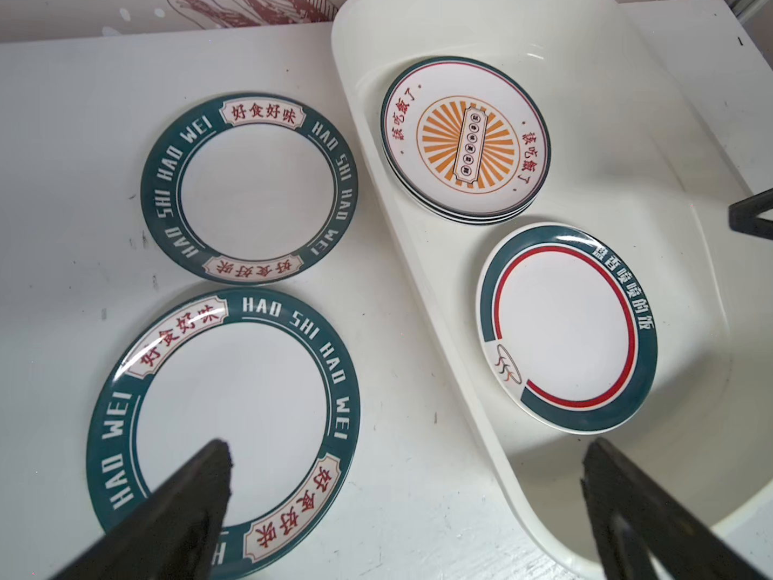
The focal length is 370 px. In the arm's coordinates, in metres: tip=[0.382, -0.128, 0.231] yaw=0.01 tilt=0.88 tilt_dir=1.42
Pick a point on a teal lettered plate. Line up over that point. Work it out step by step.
Teal lettered plate: at (248, 173)
Spot straight below the gripper: (350, 430)
Error right in the picture ≈ -0.105 m
Error up in the picture ≈ 0.203 m
Picture right, in the arm's axes = (cos(yaw), sin(yaw)) = (cos(0.01), sin(0.01)) = (1.000, 0.010)
Picture up, in the arm's axes = (-sin(yaw), cos(yaw)) = (-0.010, 1.000)
Move = error right × picture right + error up × picture up = -0.105 × (1.000, 0.010) + 0.203 × (-0.010, 1.000) = (-0.107, 0.202) m
New position = tip + move = (0.382, -0.128) + (-0.107, 0.202) = (0.275, 0.074) m
Length of the move = √((-0.107)² + 0.202²) = 0.229 m
Lined up to begin with (within 0.02 m)? 0.229 ≥ 0.02, so no
